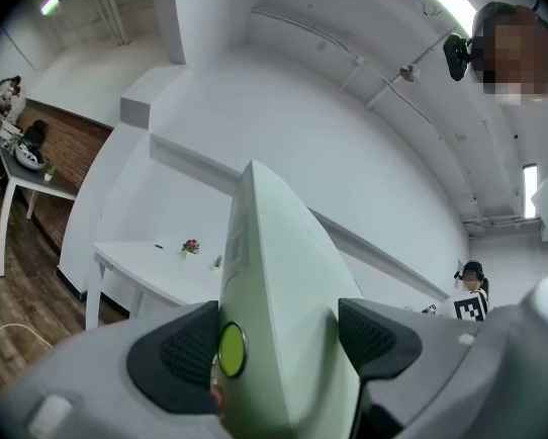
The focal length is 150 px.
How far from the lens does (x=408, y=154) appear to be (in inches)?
65.14

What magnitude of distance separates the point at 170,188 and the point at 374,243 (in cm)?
190.3

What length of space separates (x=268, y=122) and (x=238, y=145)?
1.170 ft

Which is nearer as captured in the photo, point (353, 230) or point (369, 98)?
point (353, 230)

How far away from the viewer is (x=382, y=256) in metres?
1.478

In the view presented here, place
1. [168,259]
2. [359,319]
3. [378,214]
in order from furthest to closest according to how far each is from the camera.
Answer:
[378,214] → [168,259] → [359,319]

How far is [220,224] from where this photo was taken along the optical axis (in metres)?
1.185

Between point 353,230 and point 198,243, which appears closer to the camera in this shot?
point 198,243

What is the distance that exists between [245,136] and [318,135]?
68.7cm

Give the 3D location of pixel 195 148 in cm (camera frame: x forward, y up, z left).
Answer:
(105.8, 54.9, 60.2)

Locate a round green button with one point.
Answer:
(230,348)

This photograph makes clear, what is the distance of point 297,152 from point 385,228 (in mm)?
1165

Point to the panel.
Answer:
[273,316]

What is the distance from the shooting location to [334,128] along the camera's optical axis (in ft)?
4.515

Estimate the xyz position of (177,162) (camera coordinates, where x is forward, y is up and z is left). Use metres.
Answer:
(1.181, 0.502, 0.840)

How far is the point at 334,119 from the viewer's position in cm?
140.0

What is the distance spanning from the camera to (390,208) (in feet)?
4.613

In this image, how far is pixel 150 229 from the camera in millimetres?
1052

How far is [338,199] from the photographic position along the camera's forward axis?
4.107 feet
